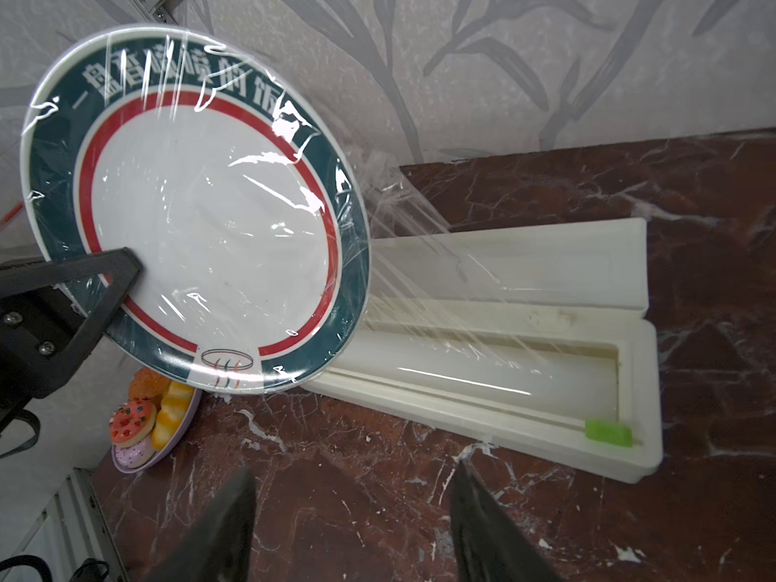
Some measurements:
The horizontal and vertical correction to target the plate seen at (181, 160) is 82 millimeters left and 71 millimeters up.
Ignoring sideways offset, the plate seen at (181, 160) is ahead of the fingertips along the gripper's pointing direction by 102 millimeters.
Along the camera's viewing axis, the small green slider seen at (614, 433) is 204 millimeters out.
Horizontally, the small green slider seen at (614, 433) is offset from the gripper to the right.
